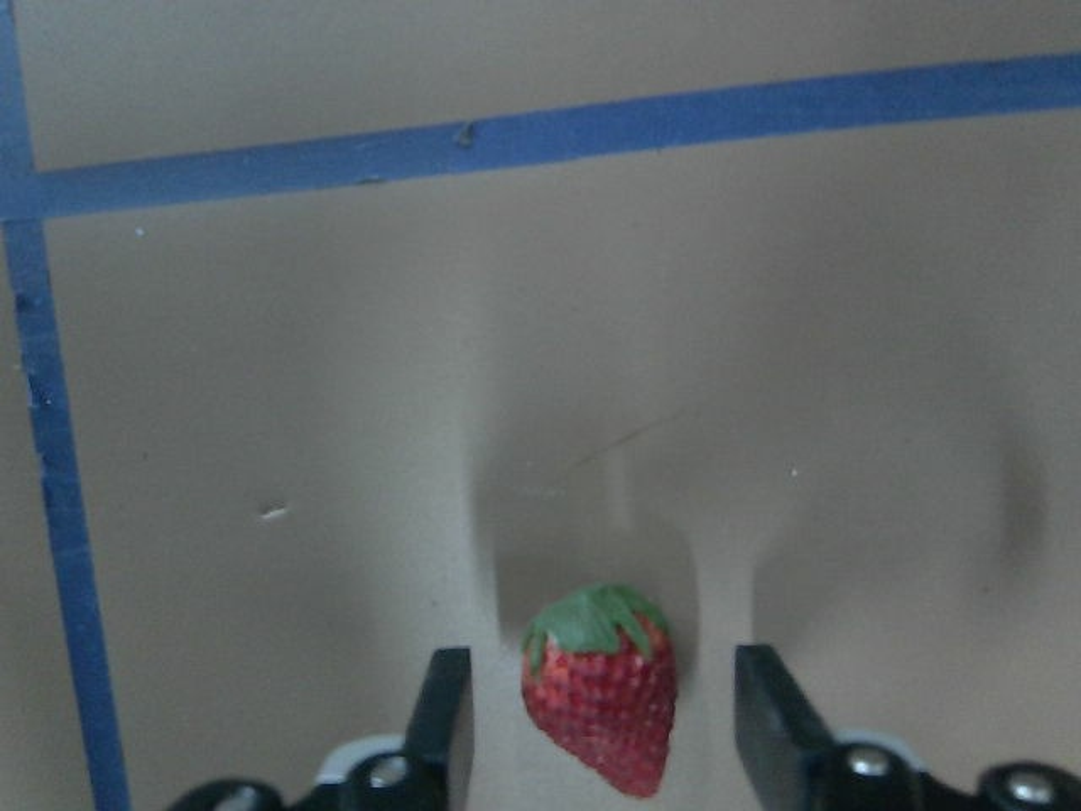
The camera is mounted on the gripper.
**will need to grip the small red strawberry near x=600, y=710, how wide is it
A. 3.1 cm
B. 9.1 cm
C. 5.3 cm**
A

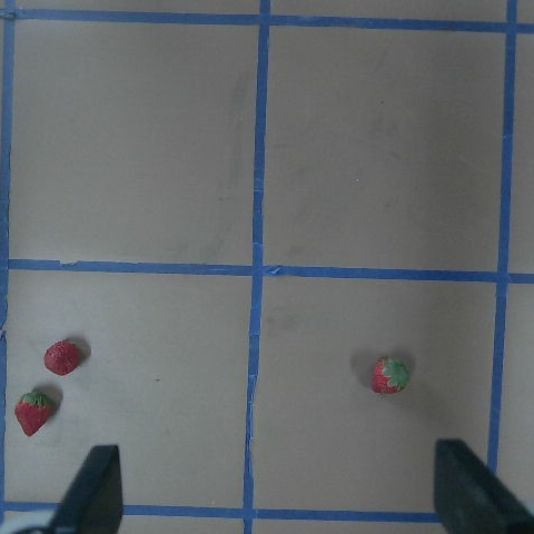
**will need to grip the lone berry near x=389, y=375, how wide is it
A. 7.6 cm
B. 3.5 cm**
B

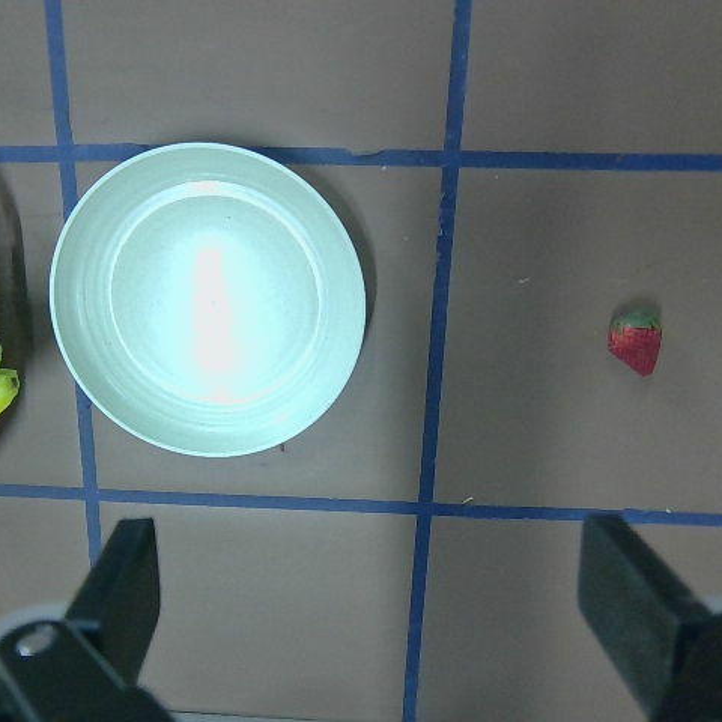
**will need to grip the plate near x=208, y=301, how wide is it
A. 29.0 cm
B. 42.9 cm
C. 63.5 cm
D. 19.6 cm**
D

